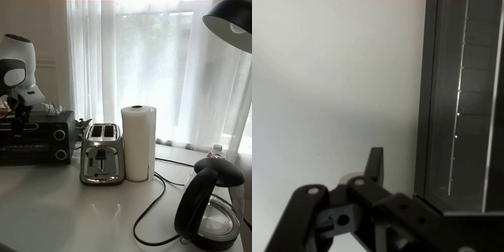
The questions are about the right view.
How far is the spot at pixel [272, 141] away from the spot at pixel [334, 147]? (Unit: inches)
I get 2.8 in.

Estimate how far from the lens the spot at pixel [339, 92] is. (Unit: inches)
12.6 in, roughly.

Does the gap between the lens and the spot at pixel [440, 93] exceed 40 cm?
No

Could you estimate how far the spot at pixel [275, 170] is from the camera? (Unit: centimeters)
It's 31.9 cm away.

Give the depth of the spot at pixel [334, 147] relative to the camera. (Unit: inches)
Looks like 13.0 in.

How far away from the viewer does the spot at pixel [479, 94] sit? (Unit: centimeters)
26.5 cm, roughly.

